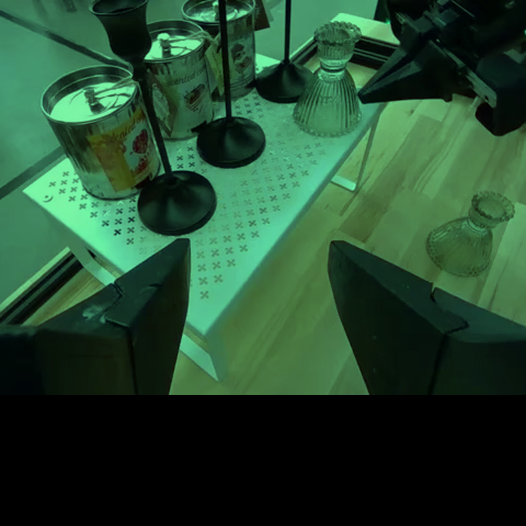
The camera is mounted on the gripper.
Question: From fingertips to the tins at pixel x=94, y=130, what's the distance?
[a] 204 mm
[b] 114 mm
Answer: a

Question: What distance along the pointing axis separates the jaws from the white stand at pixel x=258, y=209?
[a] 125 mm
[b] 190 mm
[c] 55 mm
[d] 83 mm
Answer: b

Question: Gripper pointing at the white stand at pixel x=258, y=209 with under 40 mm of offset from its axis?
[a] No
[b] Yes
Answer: a

